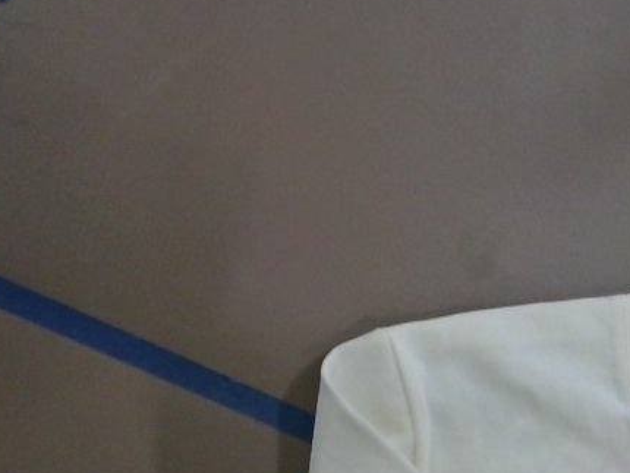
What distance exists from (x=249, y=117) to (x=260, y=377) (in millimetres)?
104

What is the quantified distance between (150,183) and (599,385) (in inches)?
7.68

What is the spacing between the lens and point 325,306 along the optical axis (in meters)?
0.264

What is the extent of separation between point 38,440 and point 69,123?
11.7 cm

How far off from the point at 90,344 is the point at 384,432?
0.112 metres

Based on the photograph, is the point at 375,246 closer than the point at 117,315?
No

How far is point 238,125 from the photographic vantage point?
0.275 metres

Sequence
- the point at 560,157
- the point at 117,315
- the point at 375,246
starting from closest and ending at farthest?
the point at 117,315 → the point at 375,246 → the point at 560,157

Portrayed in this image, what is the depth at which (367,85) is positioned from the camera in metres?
0.295

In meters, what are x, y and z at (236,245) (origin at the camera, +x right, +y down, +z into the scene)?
(-0.030, 0.003, 0.261)

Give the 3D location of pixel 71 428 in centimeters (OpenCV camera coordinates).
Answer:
(-8.3, 6.5, 22.9)

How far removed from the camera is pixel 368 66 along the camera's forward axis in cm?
29.8

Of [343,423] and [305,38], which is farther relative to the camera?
[305,38]

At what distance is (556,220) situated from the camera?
301 mm

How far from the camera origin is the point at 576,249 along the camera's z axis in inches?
11.83

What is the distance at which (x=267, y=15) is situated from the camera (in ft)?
0.962

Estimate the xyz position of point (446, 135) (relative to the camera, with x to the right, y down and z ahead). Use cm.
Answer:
(5.7, -4.4, 29.9)

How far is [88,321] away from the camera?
0.786ft

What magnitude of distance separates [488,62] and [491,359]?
136 mm

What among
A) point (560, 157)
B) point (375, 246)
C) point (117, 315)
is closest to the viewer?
point (117, 315)

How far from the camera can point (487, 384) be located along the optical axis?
10.45 inches

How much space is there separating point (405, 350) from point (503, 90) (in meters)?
0.132

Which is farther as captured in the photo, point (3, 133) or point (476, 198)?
point (476, 198)
